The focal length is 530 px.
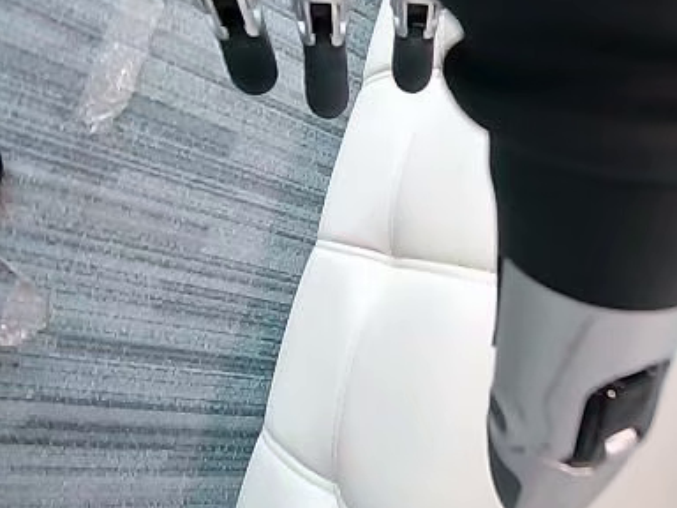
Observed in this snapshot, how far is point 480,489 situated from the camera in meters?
0.350

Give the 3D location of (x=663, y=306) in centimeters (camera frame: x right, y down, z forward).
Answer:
(4.0, 0.6, 6.1)

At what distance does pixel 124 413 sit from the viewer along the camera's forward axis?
60.1cm

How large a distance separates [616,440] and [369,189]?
17.92 inches

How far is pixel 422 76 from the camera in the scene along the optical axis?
171 millimetres

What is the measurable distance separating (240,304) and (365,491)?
11.47 inches

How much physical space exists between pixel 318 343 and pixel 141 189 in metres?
0.250

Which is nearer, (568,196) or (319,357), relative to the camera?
(568,196)

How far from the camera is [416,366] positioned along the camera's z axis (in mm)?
402

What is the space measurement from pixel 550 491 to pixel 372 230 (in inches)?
16.43

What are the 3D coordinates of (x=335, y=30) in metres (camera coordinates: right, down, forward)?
(-0.001, -0.072, 0.169)

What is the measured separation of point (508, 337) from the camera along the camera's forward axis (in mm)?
77

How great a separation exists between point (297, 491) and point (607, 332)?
481 mm

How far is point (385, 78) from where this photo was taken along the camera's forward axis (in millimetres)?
554

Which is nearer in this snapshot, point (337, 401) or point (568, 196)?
point (568, 196)

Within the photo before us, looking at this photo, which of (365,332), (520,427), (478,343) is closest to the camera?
(520,427)

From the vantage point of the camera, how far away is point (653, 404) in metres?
0.074

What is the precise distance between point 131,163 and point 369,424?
0.367 meters

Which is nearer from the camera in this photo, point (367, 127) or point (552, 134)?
point (552, 134)

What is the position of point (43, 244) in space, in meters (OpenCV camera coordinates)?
(-0.279, -0.013, 0.562)

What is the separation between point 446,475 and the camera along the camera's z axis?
364mm

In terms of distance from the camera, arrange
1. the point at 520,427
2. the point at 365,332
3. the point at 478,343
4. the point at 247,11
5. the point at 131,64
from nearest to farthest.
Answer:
the point at 520,427 → the point at 247,11 → the point at 478,343 → the point at 365,332 → the point at 131,64

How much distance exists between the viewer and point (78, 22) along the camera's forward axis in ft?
1.850
